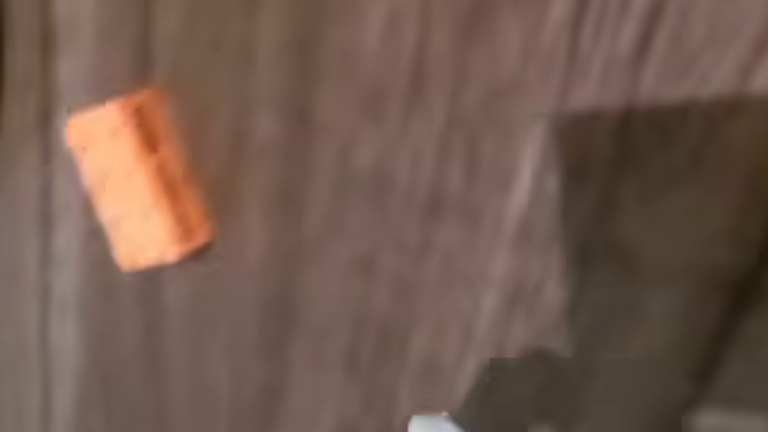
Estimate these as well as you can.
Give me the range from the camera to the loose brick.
Approximately 167 mm.

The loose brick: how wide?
Approximately 22 mm.

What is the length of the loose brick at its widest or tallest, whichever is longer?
Approximately 35 mm.

